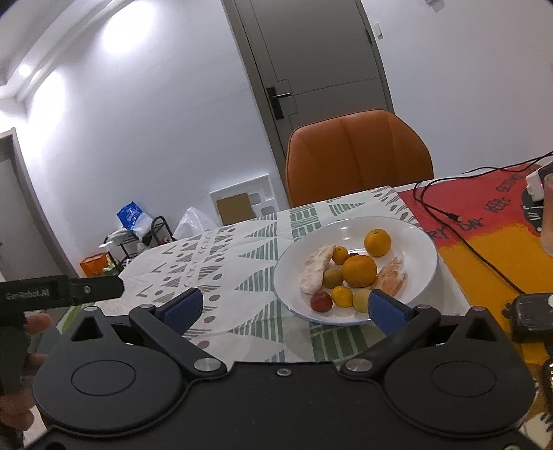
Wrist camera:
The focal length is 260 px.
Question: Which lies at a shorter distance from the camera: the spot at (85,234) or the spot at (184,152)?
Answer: the spot at (184,152)

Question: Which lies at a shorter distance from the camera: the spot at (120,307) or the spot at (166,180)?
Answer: the spot at (120,307)

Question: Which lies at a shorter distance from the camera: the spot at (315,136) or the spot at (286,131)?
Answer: the spot at (315,136)

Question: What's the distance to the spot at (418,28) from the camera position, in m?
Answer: ~0.79 metres

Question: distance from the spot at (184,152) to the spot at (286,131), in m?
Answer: ~0.74 metres

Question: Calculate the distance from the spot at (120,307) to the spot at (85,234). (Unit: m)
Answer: ~2.35 metres

